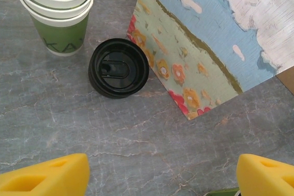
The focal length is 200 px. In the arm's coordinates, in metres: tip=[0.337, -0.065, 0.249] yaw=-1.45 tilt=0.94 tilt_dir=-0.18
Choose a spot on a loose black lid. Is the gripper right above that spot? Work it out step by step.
Loose black lid: pixel (118, 69)
Going straight down, the gripper lands at: (103, 174)
Offset right in the image ≈ 0.000 m
Offset up in the image ≈ 0.153 m
Image right, in the arm's axes = (cos(yaw), sin(yaw)) = (cos(-1.45), sin(-1.45)) = (0.121, -0.993)
Image up, in the arm's axes = (-sin(yaw), cos(yaw)) = (0.993, 0.121)
Move = offset right * image right + offset up * image up = 0.000 * (0.121, -0.993) + 0.153 * (0.993, 0.121) = (0.152, 0.019) m
New position = tip + move = (0.337, -0.065) + (0.152, 0.019) = (0.489, -0.046) m
Length of the move = sqrt(0.152^2 + 0.019^2) = 0.153 m
Lined up (within 0.02 m)? 0.153 >= 0.02, so no
